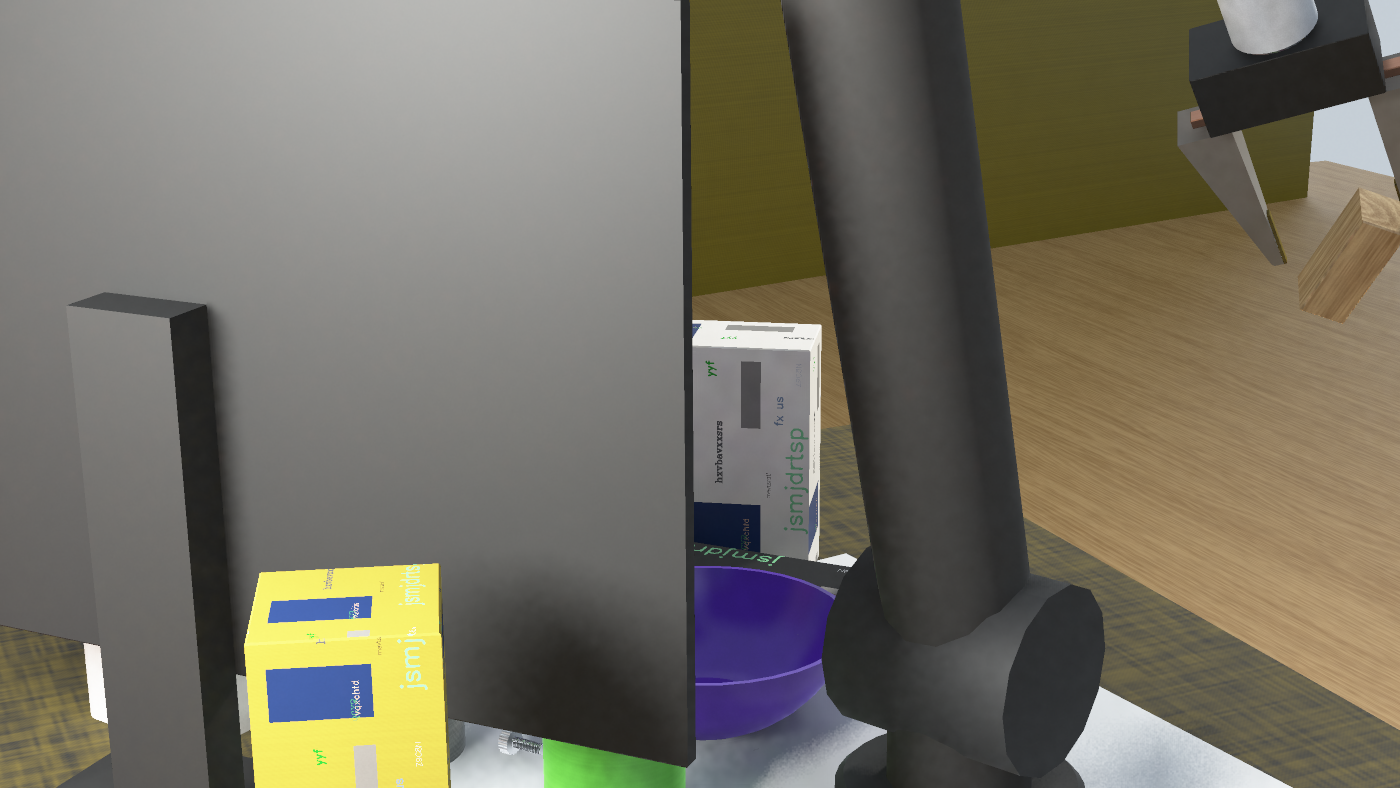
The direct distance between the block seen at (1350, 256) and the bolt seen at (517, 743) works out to fifty-seven centimetres.
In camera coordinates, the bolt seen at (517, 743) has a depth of one hundred nine centimetres.
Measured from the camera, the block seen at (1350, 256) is one hundred twenty-three centimetres away.
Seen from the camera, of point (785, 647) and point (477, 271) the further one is point (785, 647).
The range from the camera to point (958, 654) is ninety-two centimetres.
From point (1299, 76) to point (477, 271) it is fifty-four centimetres.
